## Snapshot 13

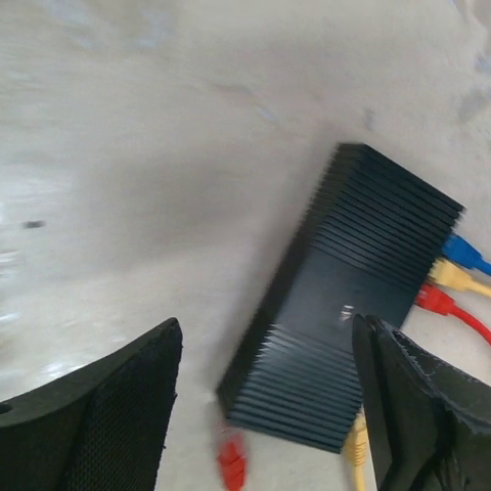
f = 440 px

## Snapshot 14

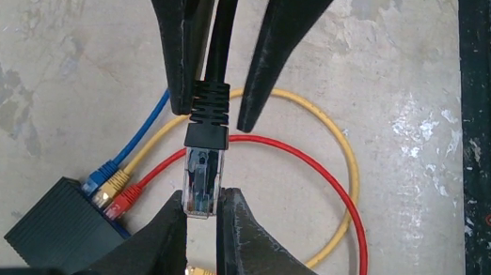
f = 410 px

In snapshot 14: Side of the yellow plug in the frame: left.
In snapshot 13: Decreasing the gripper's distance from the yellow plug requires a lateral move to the right.
